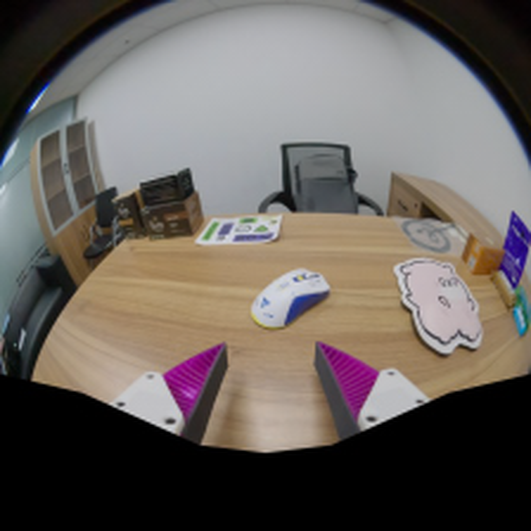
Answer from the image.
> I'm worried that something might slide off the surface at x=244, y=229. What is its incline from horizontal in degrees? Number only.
0
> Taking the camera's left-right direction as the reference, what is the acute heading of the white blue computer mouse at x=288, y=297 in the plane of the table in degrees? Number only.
33
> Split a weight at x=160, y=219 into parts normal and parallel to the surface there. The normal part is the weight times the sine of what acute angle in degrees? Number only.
1
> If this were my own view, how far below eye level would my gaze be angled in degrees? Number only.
37
